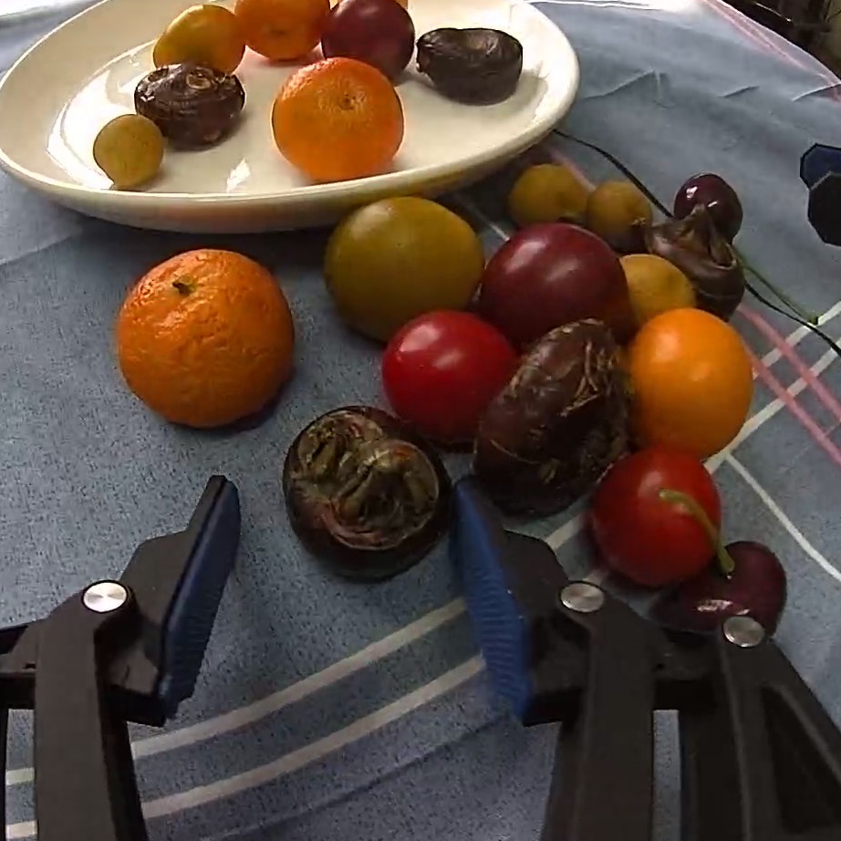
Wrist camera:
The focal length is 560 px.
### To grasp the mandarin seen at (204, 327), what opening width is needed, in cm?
4.2 cm

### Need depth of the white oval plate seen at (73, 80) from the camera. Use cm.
23.1 cm

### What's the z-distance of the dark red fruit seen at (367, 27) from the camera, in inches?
8.1 in

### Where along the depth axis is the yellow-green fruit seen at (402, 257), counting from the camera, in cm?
13.3 cm

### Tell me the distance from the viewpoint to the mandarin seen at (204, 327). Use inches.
4.7 in

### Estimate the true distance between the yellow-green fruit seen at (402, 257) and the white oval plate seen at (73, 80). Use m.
0.209 m

